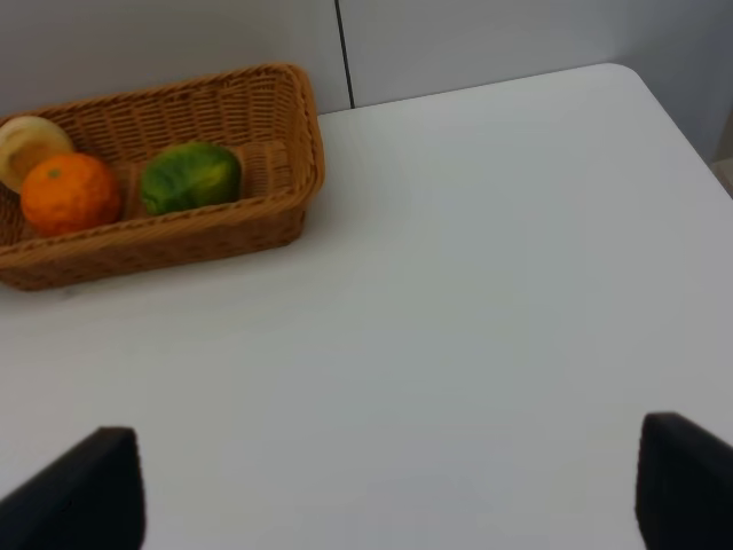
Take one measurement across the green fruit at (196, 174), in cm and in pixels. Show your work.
Real span ≈ 7.6 cm
Edges: (141, 184), (239, 167)
Span in pixels = √((239 − 141)² + (184 − 167)²) = 99 px
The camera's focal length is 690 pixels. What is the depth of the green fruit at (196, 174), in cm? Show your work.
Distance = focal length × real span / span in pixels = 690 × 7.6 / 99 = 53.0 cm
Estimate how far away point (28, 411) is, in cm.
47.2
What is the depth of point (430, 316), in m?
0.488
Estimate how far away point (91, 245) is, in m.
0.488
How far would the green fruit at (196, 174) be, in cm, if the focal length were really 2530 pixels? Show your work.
Distance = focal length × real span / span in pixels = 2530 × 7.6 / 99 = 194.2 cm
